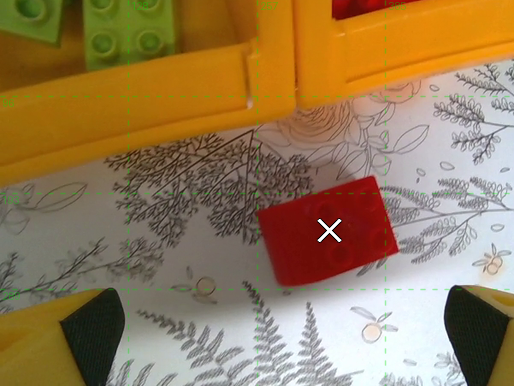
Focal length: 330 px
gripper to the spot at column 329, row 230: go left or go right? Pretty sure it's right.
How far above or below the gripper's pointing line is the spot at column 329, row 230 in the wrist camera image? 1 millimeter up in the tool frame.
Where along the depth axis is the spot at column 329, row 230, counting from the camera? I'd say 124 millimeters.
